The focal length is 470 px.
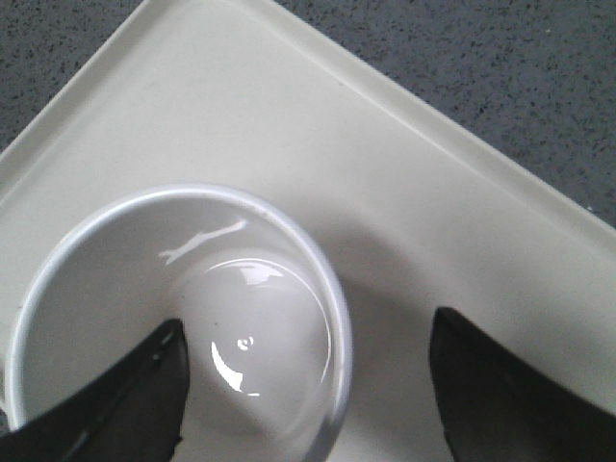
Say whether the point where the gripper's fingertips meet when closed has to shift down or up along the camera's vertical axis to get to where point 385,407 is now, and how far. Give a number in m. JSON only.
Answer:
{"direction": "down", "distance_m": 0.047}

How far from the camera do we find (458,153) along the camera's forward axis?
218 millimetres

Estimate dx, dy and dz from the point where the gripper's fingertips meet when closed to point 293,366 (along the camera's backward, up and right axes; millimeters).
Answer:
(-90, -32, -8)

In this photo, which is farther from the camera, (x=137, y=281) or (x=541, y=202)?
(x=541, y=202)

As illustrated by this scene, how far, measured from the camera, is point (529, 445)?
0.226 ft

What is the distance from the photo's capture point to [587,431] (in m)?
0.065

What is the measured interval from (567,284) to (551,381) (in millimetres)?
139

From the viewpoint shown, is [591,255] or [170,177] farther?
[170,177]

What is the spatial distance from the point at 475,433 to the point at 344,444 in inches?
4.78

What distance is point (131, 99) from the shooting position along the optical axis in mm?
245

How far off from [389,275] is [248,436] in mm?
91

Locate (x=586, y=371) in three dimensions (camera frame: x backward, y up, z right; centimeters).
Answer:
(-19.5, -6.2, 11.5)

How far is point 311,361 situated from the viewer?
0.676 feet

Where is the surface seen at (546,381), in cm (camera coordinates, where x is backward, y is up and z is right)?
(-8.1, -2.7, 4.1)

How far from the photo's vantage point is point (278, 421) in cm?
20.2

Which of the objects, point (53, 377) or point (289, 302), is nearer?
point (53, 377)

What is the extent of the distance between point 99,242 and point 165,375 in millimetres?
65

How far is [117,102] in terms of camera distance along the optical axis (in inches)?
9.65

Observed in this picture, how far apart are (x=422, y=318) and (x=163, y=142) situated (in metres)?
0.150

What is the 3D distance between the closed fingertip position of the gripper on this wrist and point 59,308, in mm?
81

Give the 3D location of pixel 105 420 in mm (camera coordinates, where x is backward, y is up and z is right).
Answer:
(-73, -30, -30)

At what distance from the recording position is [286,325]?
8.31 inches

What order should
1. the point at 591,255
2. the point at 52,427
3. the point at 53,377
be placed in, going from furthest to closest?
the point at 591,255 → the point at 53,377 → the point at 52,427

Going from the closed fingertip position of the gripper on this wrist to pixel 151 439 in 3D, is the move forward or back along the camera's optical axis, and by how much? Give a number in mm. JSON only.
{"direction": "back", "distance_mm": 27}

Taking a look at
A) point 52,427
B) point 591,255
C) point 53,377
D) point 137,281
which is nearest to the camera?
point 52,427

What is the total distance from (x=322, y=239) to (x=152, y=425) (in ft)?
0.453

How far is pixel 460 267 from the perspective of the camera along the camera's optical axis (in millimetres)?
209
